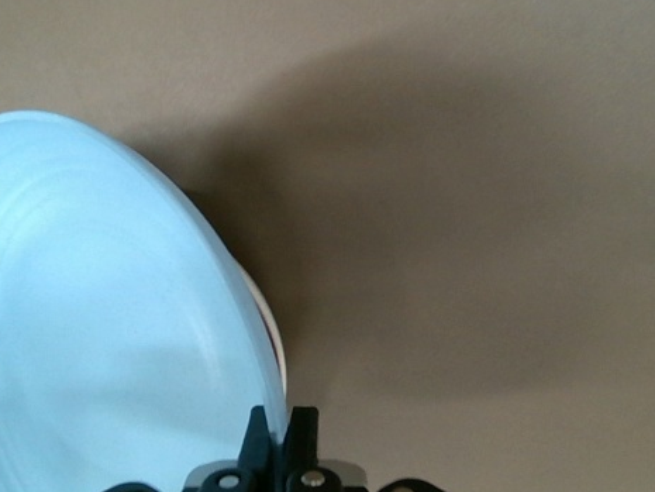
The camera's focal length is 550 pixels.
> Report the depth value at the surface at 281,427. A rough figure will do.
Estimated at 6 inches.
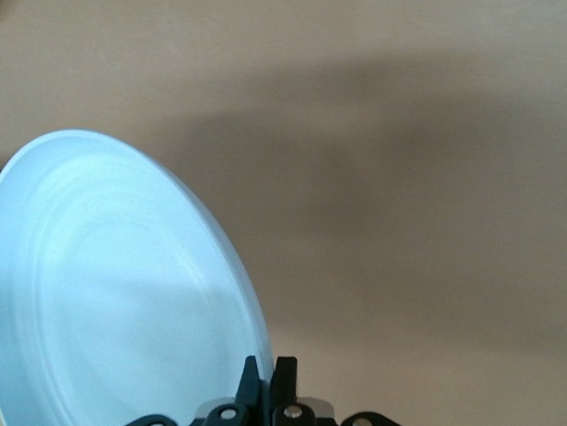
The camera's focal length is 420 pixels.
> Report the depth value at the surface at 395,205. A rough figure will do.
Estimated at 13 inches.
